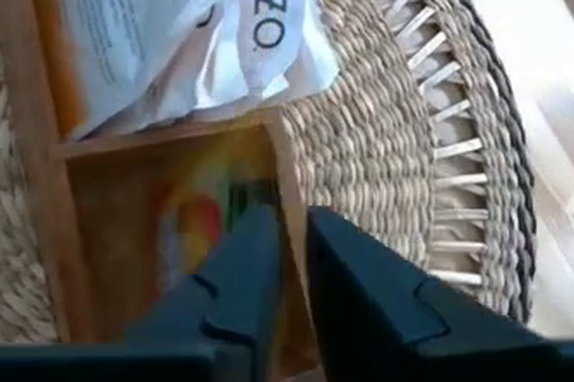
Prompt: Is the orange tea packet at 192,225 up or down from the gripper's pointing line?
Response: down

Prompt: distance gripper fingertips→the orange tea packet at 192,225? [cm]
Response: 6.5

